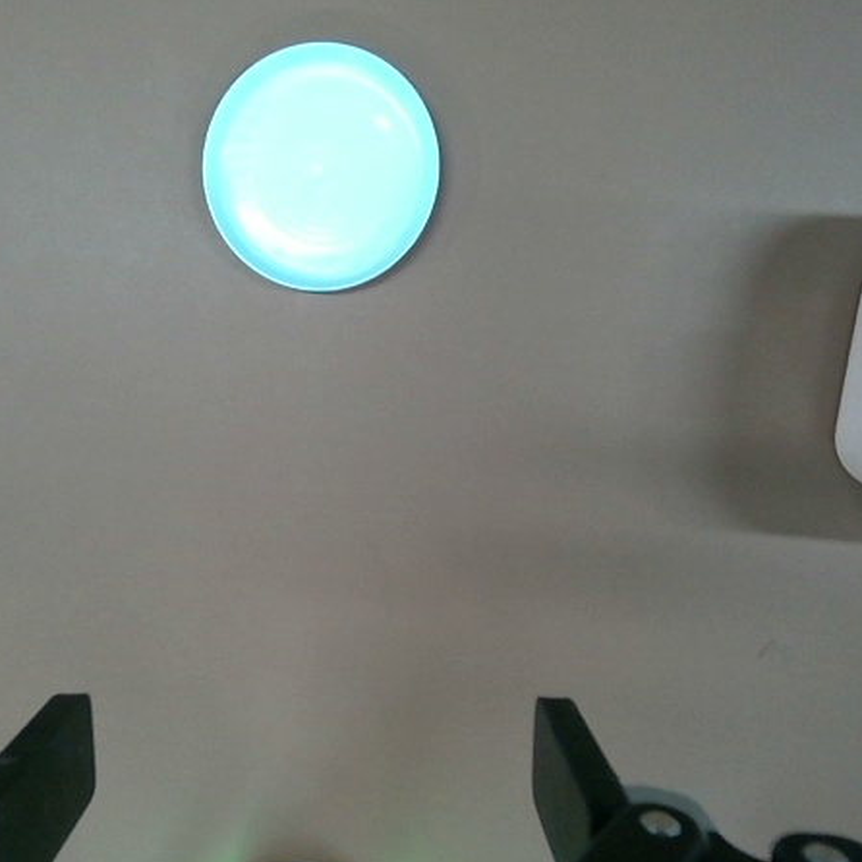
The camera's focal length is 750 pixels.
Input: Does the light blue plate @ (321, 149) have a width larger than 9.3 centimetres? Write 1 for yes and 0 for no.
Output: 1
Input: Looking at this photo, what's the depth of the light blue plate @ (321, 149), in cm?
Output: 58.6 centimetres
